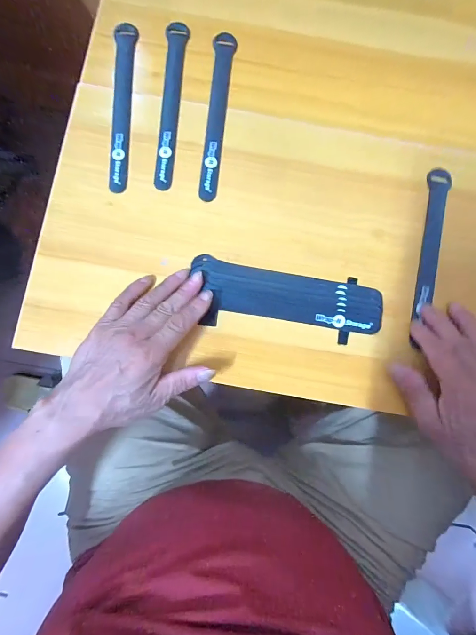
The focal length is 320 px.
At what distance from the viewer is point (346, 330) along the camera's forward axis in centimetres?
33.1

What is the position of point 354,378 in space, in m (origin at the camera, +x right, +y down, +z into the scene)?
(0.119, 0.062, 0.327)

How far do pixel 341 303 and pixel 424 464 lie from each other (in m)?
0.193

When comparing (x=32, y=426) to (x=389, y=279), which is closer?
(x=32, y=426)

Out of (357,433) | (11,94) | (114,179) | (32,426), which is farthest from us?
(11,94)

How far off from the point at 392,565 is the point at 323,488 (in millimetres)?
101

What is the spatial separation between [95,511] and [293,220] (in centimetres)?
40.0

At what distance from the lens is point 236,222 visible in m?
0.346

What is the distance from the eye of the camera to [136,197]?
0.340 metres

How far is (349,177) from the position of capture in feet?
1.201

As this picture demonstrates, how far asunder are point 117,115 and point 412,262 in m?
0.360

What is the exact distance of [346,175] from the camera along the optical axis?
36.7cm

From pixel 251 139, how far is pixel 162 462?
393mm

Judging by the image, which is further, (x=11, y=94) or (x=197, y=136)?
(x=11, y=94)

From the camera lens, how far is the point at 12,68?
1.582 ft

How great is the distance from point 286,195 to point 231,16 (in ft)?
0.730

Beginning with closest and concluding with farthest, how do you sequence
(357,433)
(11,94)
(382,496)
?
(382,496), (357,433), (11,94)

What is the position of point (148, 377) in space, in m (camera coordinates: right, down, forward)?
(-0.078, 0.052, 0.277)

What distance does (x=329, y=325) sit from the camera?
331mm

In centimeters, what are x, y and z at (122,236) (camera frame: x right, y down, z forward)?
(-12.3, -8.7, 33.6)

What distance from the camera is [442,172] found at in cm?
35.2

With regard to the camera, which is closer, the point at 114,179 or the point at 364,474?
the point at 114,179

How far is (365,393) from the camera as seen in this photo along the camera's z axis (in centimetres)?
32.4
